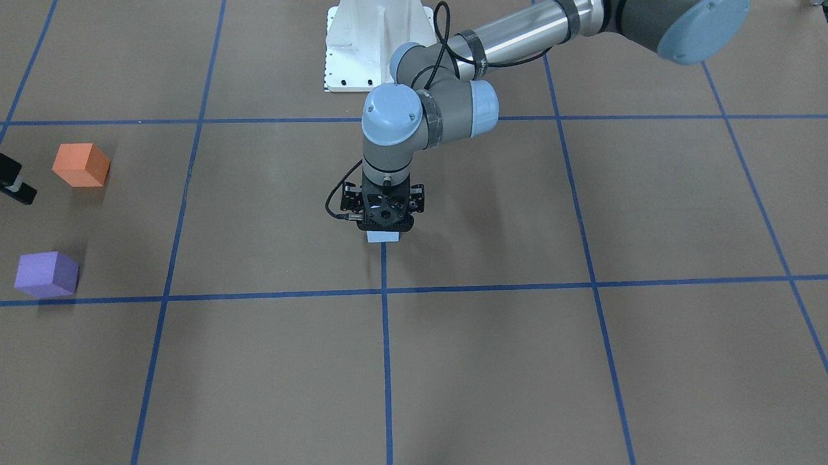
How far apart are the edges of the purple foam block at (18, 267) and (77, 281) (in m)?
0.085
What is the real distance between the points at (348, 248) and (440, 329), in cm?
23.4
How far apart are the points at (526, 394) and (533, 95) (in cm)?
67.3
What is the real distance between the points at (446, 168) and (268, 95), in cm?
43.8
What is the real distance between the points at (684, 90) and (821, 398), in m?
0.701
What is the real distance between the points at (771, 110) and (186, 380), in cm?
138.6
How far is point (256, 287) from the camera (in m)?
0.823
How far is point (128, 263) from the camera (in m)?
0.831
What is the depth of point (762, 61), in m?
1.128
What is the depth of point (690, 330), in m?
0.828
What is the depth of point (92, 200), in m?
0.880
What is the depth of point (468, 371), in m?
0.781
